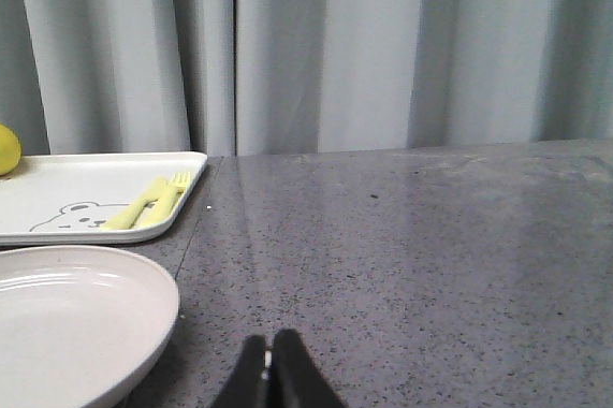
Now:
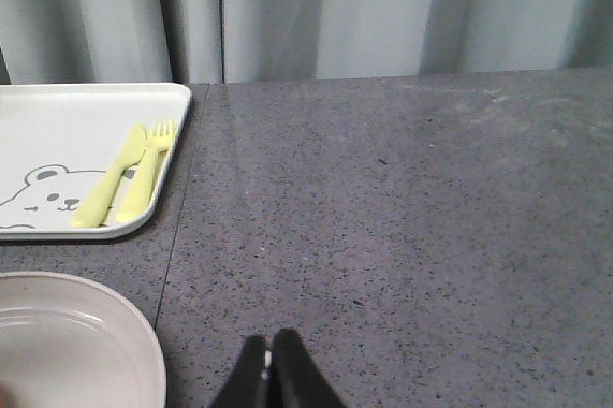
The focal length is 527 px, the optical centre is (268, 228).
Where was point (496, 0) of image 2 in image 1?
[467, 86]
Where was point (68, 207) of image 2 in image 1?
[97, 225]
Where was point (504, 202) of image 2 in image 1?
[481, 216]
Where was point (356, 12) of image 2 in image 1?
[349, 96]
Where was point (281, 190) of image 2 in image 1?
[284, 213]
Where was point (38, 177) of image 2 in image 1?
[71, 209]
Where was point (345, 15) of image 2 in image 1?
[339, 99]
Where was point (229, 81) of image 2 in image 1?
[240, 154]
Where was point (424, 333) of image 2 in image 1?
[410, 291]
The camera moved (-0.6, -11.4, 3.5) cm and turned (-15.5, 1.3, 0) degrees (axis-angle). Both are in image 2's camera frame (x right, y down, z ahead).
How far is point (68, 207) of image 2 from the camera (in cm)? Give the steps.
Same point in image 1: (97, 225)
Lens distortion: small
With the camera's turn undone = (97, 225) rotated by (15.5, -1.3, 0) degrees = (77, 78)
Shift in y = 78 - 207 = -129 px
Pixels from centre = 78 - 228 = -150 px
Depth = (focal length * move down - pixels from centre * move ahead) / shift = (527 * (-11.4) - (-150) * 3.5) / (-129) = (-6007.8 - (-525)) / (-129) = -5482.8 / (-129) = 42.5 cm
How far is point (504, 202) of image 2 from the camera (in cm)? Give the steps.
Same point in image 1: (481, 216)
Lens distortion: small
With the camera's turn undone = (481, 216) rotated by (15.5, -1.3, 0) degrees = (476, 70)
Shift in y = 70 - 202 = -132 px
Pixels from centre = 70 - 228 = -158 px
Depth = (focal length * move down - pixels from centre * move ahead) / shift = (527 * (-11.4) - (-158) * 3.5) / (-132) = (-6007.8 - (-553)) / (-132) = -5454.8 / (-132) = 41.3 cm
